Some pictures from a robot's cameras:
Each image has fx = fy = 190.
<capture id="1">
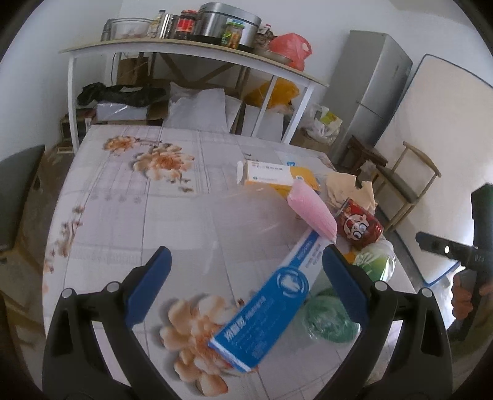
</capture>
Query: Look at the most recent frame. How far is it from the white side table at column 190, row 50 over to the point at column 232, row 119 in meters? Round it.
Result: approx. 0.8 m
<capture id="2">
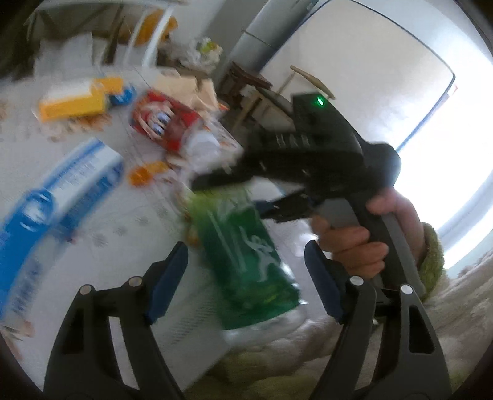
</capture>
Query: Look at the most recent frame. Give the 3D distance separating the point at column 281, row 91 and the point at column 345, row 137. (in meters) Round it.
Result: approx. 1.6 m
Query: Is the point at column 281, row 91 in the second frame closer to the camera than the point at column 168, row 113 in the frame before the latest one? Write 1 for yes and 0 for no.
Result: 0
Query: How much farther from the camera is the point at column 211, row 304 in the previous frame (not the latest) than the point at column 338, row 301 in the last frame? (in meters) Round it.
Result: 0.1 m
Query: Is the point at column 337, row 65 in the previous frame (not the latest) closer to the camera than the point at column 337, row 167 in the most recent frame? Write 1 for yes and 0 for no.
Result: 0
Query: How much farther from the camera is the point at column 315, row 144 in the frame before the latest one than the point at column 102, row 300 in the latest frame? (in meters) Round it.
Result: 1.4 m
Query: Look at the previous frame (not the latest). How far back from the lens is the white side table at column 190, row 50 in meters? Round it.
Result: approx. 0.5 m
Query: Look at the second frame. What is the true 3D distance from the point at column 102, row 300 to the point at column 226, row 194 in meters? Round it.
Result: approx. 0.1 m
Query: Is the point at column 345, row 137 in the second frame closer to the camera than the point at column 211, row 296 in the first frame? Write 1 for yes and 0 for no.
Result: 1
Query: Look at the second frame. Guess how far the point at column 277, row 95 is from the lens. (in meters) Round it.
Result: approx. 1.3 m
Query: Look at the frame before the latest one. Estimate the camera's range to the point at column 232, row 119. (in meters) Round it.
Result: approx. 1.3 m
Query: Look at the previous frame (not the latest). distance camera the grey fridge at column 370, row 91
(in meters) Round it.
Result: approx. 1.3 m
